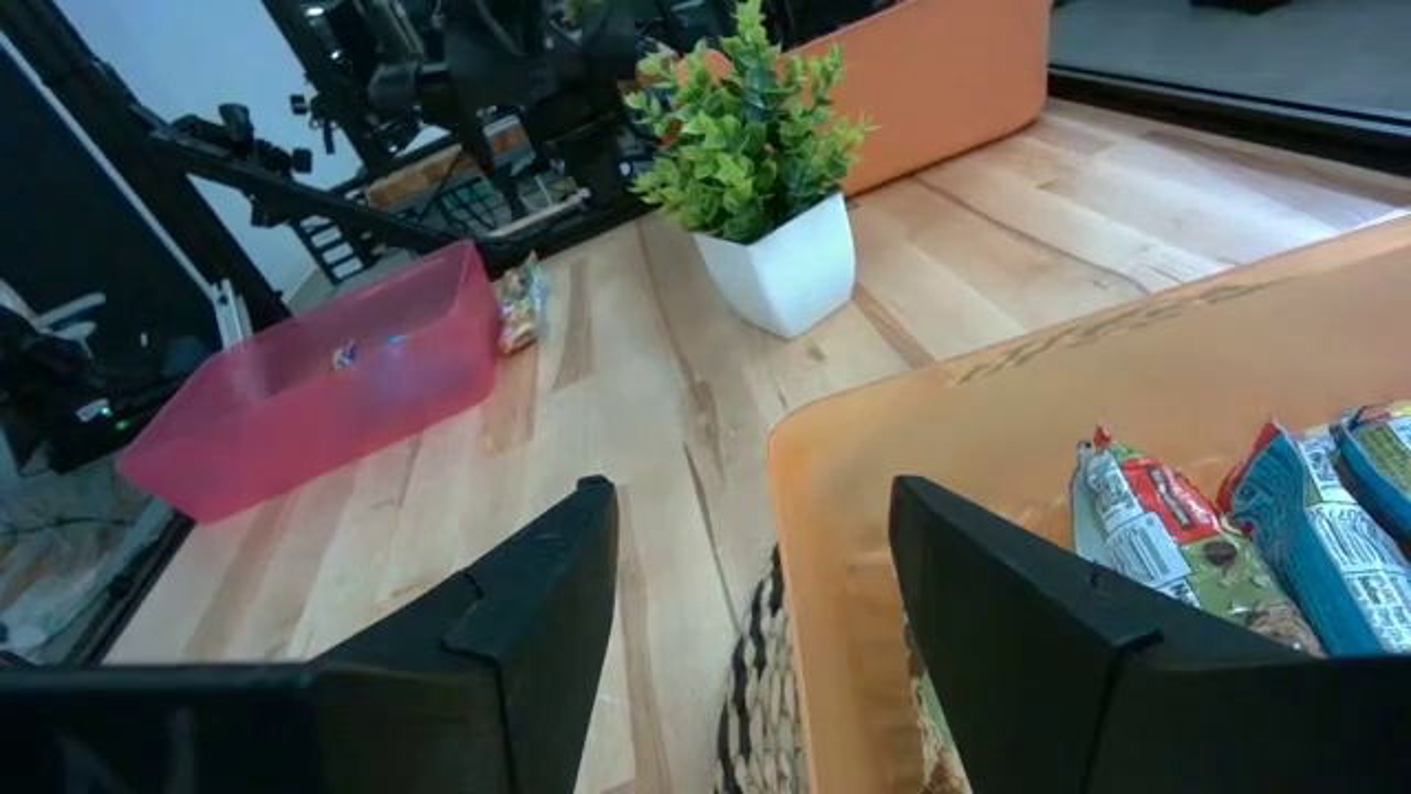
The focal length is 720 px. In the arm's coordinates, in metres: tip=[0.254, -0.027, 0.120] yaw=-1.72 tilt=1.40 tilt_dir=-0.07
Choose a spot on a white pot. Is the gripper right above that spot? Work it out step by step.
White pot: at (785, 274)
Where the gripper would land: below the picture
Gap right in the picture ≈ 0.001 m
Gap up in the picture ≈ 0.277 m
Picture right, in the arm's axes = (cos(yaw), sin(yaw)) = (cos(-1.72), sin(-1.72)) = (-0.149, -0.989)
Picture up, in the arm's axes = (-sin(yaw), cos(yaw)) = (0.989, -0.149)
Move = gap right × picture right + gap up × picture up = 0.001 × (-0.149, -0.989) + 0.277 × (0.989, -0.149) = (0.274, -0.042) m
Goal = tip + move = (0.254, -0.027) + (0.274, -0.042) = (0.528, -0.069) m
Length of the move = √(0.274² + (-0.042)²) = 0.277 m
Lined up (within 0.02 m)? 0.277 ≥ 0.02, so no
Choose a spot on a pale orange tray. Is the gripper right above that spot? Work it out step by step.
Pale orange tray: at (1275, 340)
Where the gripper would land: below the picture
Gap right in the picture ≈ 0.139 m
Gap up in the picture ≈ 0.108 m
Picture right, in the arm's axes = (cos(yaw), sin(yaw)) = (cos(-1.72), sin(-1.72)) = (-0.149, -0.989)
Picture up, in the arm's axes = (-sin(yaw), cos(yaw)) = (0.989, -0.149)
Move = gap right × picture right + gap up × picture up = 0.139 × (-0.149, -0.989) + 0.108 × (0.989, -0.149) = (0.086, -0.154) m
Goal = tip + move = (0.254, -0.027) + (0.086, -0.154) = (0.340, -0.181) m
Length of the move = √(0.086² + (-0.154)²) = 0.176 m
Lined up (within 0.02 m)? 0.176 ≥ 0.02, so no
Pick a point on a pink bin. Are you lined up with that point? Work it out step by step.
Pink bin: at (345, 378)
Where the gripper would land: below the picture
Gap right in the picture ≈ -0.293 m
Gap up in the picture ≈ 0.321 m
Picture right, in the arm's axes = (cos(yaw), sin(yaw)) = (cos(-1.72), sin(-1.72)) = (-0.149, -0.989)
Picture up, in the arm's axes = (-sin(yaw), cos(yaw)) = (0.989, -0.149)
Move = gap right × picture right + gap up × picture up = -0.293 × (-0.149, -0.989) + 0.321 × (0.989, -0.149) = (0.361, 0.242) m
Goal = tip + move = (0.254, -0.027) + (0.361, 0.242) = (0.615, 0.215) m
Length of the move = √(0.361² + 0.242²) = 0.435 m
Lined up (within 0.02 m)? 0.435 ≥ 0.02, so no
